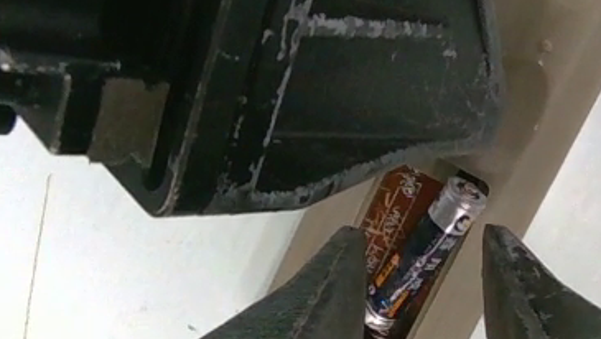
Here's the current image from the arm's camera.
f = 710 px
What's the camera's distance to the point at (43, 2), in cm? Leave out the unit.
6.9

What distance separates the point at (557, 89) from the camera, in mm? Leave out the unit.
149

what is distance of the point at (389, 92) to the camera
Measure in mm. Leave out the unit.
113

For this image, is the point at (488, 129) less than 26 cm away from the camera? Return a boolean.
True

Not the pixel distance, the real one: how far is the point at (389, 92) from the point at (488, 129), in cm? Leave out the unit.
3.5

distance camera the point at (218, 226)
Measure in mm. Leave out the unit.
196

